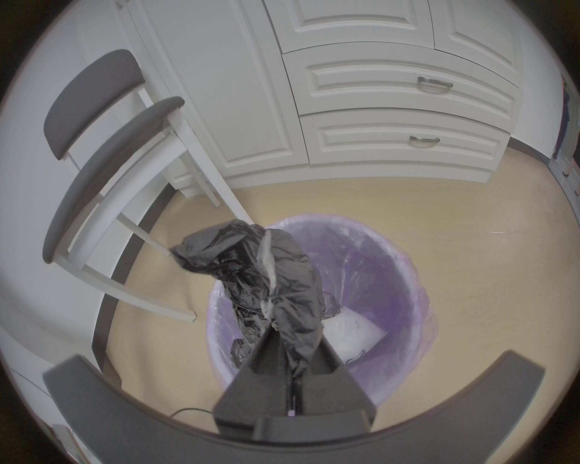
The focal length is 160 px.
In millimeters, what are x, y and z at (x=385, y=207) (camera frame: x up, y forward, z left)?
(81, 458, -310)

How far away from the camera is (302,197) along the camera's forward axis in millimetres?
582

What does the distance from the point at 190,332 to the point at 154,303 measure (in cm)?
16.7

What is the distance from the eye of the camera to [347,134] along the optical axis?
43.0cm

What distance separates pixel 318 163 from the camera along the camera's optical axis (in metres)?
0.549

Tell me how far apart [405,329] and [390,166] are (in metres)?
0.562

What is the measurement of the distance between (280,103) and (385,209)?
18.04 inches

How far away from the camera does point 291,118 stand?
1.369 ft

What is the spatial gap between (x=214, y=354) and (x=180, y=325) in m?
0.432

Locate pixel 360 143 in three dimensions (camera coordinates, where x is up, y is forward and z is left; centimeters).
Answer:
(29.0, 44.3, -23.0)

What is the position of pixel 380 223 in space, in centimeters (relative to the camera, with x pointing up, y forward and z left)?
(2.7, 43.2, -27.4)

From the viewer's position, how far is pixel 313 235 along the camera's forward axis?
0.704 feet

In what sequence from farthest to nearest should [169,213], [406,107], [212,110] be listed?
[169,213]
[212,110]
[406,107]

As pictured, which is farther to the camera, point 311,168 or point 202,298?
point 311,168

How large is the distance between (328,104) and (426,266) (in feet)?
1.682

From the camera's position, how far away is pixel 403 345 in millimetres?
101

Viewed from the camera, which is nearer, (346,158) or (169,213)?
(346,158)

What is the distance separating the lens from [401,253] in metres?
0.144

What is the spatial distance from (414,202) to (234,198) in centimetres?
55.1

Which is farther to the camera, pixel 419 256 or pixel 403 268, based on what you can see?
pixel 419 256

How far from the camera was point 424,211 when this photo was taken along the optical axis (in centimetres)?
40.7

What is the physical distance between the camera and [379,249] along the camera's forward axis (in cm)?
15.8

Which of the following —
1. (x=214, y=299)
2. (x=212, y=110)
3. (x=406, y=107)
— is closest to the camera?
(x=214, y=299)
